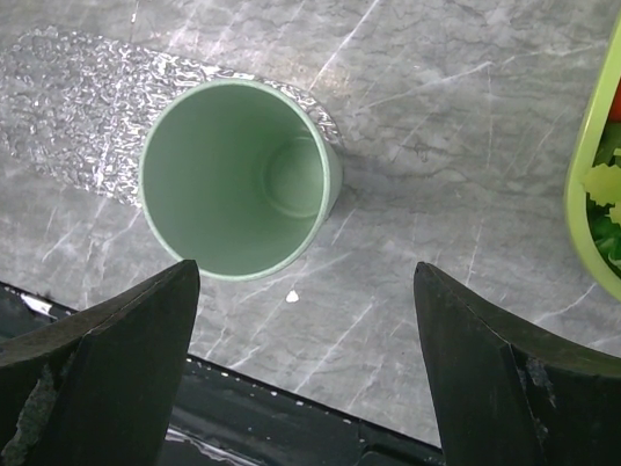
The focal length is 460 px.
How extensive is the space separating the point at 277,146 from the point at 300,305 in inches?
4.58

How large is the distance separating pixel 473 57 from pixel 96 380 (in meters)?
0.286

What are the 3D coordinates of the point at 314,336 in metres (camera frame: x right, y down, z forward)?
(0.003, 0.076, 0.339)

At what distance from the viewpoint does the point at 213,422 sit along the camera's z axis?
366 mm

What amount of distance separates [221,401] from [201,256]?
194 mm

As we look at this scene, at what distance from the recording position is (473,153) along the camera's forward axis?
0.972 ft

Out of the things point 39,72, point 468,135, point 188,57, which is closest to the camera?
point 468,135

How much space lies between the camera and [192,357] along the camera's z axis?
364mm

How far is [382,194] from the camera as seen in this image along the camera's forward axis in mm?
313

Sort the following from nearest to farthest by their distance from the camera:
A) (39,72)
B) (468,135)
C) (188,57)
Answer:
(468,135)
(188,57)
(39,72)

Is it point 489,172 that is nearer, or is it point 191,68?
point 489,172

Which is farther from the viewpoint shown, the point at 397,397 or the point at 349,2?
the point at 397,397

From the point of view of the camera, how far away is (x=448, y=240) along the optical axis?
0.308m

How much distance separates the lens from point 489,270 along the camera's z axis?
305mm

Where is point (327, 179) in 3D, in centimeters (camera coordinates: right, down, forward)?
(0.7, -2.2, 18.5)

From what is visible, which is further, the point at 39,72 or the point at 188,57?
the point at 39,72

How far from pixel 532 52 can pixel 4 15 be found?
396mm

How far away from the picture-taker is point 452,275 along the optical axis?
311 millimetres

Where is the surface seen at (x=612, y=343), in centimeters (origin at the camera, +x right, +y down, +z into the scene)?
(19.8, 7.3, 29.5)

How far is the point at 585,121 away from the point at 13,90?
1.332ft

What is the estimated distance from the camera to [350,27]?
0.988ft

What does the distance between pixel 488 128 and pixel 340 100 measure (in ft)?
0.329

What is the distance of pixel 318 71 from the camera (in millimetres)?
310
